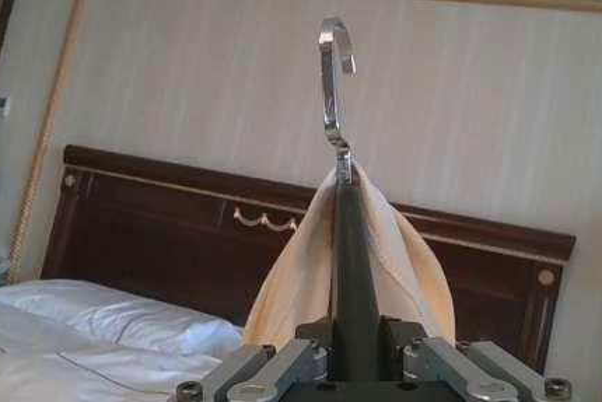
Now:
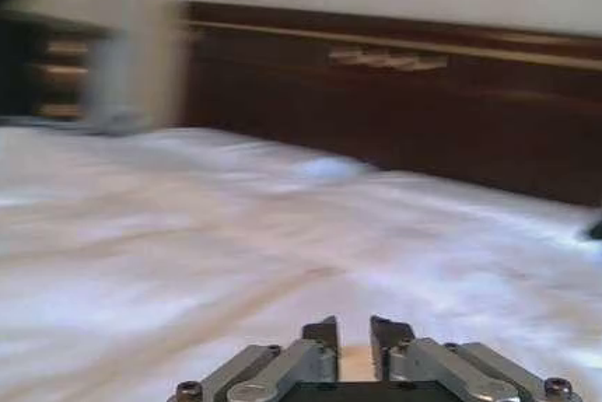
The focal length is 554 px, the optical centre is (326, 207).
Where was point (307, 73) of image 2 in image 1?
[189, 229]
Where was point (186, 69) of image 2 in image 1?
[60, 213]
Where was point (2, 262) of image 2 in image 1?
out of view
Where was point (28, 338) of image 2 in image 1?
out of view
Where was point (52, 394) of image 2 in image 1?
out of view
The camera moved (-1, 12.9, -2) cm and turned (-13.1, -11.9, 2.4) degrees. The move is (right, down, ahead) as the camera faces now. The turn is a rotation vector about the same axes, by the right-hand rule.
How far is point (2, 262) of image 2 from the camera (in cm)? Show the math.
In image 1: out of view, so can't triangulate
Depth by eye ≈ 71.5 cm
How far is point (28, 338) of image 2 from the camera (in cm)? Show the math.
In image 1: out of view, so can't triangulate
Depth by eye ≈ 56.4 cm
